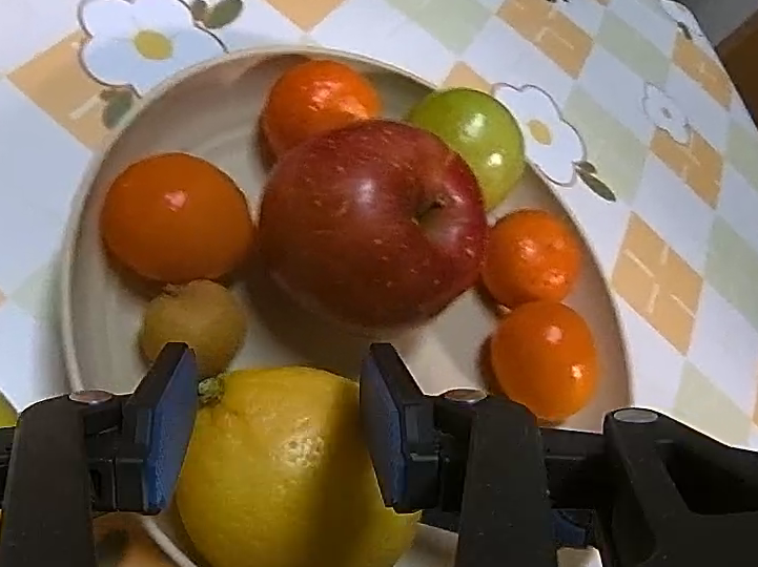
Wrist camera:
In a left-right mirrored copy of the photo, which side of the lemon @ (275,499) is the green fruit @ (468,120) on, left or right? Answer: left
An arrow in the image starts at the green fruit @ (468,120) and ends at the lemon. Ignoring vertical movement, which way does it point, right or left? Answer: left
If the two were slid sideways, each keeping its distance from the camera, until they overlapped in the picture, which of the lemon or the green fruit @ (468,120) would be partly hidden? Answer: the green fruit
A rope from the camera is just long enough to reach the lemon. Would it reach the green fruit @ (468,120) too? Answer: no
